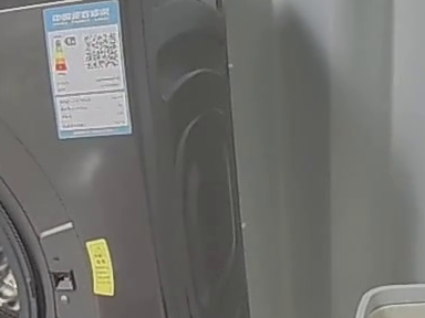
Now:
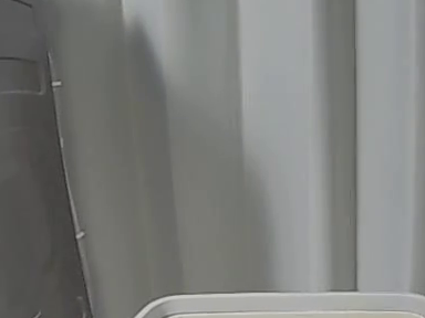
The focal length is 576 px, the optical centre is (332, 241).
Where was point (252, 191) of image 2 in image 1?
[399, 184]
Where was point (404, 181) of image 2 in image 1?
out of view
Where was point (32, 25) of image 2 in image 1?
[217, 2]
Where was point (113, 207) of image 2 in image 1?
[259, 198]
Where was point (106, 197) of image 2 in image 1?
[254, 187]
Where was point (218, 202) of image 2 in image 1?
[369, 194]
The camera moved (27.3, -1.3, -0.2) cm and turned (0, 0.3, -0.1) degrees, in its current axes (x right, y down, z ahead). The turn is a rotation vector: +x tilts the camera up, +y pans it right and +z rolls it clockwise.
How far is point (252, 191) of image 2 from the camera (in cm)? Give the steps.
In image 1: (399, 184)
Lens distortion: small
Corrected for the turn = (399, 184) rotated by (0, -0.3, 0.1) degrees = (396, 184)
Shift in x = 396 - 252 = 144 px
Pixels from centre = 396 - 332 = 64 px
Depth = (focal length * move right - pixels from centre * move ahead) / shift = (576 * 27.3 - 64 * (-0.2)) / 144 = (15724.8 - (-12.8)) / 144 = 15737.6 / 144 = 109.3 cm
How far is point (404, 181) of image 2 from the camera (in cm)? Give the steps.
In image 1: out of view, so can't triangulate
Depth by eye ~ 101.8 cm
